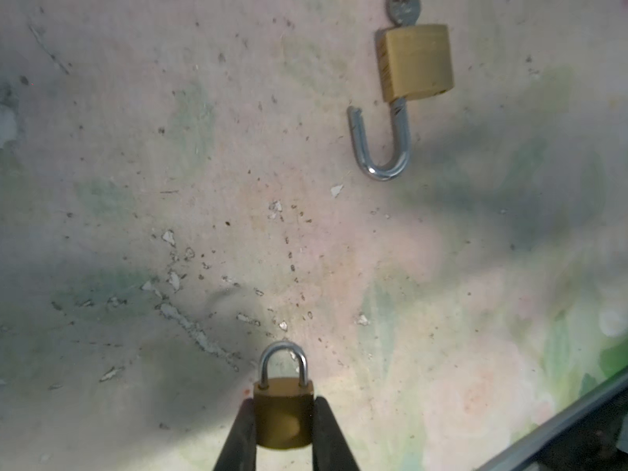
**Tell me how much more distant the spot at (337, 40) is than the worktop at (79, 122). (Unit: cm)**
The spot at (337, 40) is farther by 4.2 cm.

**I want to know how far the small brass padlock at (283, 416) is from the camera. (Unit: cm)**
It's about 7.9 cm away.

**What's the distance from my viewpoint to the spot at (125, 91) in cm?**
Depth: 9.4 cm.

